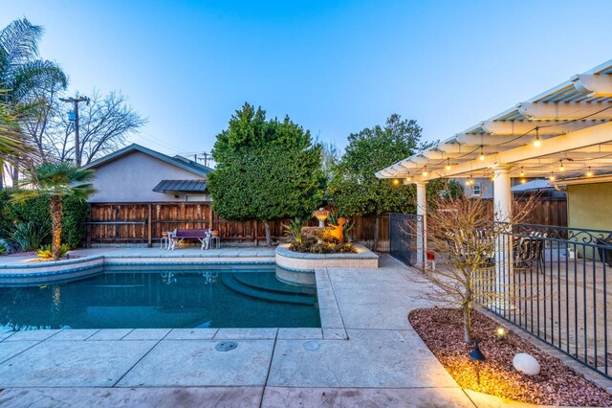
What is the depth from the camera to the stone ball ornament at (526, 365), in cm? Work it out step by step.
Edges: (512, 363), (539, 364)
Actual size across the line of sight ≈ 28.0 cm
Apparent size = √((539 − 512)² + (364 − 363)²) = 27 px
Focal length ≈ 280 px
Depth = focal length × actual size ÷ apparent size = 280 × 28.0 ÷ 27 = 290.4 cm
